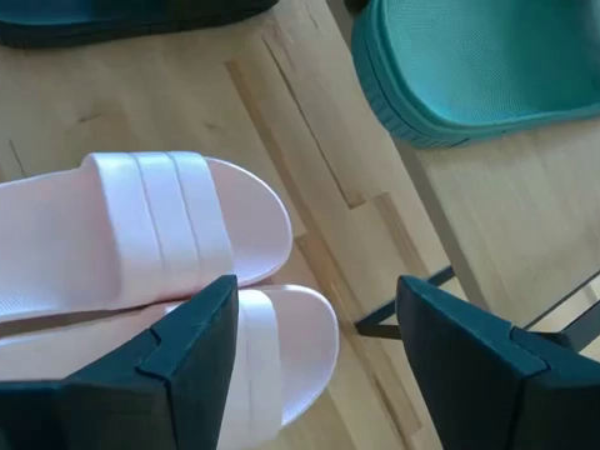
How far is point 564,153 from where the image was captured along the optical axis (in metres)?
0.235

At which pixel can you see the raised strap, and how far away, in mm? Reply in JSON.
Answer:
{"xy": [185, 219], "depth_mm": 245}

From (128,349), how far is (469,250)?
6.78 inches

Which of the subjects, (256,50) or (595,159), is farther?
(256,50)

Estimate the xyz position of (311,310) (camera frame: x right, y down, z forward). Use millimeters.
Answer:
(8, 61, 291)

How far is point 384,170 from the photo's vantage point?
1.207 feet

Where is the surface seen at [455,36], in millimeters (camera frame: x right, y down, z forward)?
(70, -85, 185)

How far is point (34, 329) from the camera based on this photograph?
0.797 feet

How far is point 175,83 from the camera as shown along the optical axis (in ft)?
1.033

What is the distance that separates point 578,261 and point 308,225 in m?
0.183

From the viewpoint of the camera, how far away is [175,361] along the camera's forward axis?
6.3 centimetres

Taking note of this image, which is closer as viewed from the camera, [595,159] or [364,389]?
[595,159]

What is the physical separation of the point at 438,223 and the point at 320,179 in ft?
0.511

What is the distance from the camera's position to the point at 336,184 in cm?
34.9

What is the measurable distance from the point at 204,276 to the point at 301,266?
98mm

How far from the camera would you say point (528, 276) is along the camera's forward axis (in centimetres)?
20.9

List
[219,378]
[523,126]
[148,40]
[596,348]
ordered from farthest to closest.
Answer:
1. [596,348]
2. [148,40]
3. [523,126]
4. [219,378]

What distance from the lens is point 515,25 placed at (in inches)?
8.16
